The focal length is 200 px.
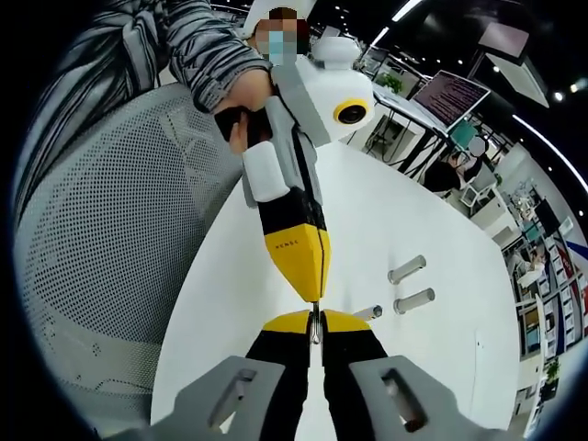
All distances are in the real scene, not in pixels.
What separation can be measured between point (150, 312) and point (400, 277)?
338mm

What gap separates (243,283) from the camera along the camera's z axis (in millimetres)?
204

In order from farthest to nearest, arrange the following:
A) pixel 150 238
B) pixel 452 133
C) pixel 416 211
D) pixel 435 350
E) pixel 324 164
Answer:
pixel 452 133 → pixel 416 211 → pixel 324 164 → pixel 435 350 → pixel 150 238

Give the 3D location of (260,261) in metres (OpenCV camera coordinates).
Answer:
(-0.054, 0.045, 0.228)

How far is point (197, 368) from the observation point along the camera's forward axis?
0.131 m

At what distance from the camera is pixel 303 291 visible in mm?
102

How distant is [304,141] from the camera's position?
0.495ft

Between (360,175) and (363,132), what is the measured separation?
155.9 cm

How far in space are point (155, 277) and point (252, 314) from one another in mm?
121

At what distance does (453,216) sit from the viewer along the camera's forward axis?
51.8cm

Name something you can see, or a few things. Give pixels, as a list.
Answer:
- grey mesh chair [93,231]
- cotter pin [314,325]

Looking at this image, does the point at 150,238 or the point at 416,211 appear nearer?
the point at 150,238

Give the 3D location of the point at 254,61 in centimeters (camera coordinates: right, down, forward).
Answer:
(-4.3, -13.7, 11.6)

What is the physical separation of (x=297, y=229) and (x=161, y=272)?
0.622 feet

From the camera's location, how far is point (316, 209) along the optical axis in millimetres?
141

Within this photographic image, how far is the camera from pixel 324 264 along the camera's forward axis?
0.387 ft

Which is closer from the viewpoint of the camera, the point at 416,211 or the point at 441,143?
the point at 416,211

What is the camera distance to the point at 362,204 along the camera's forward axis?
0.358 meters
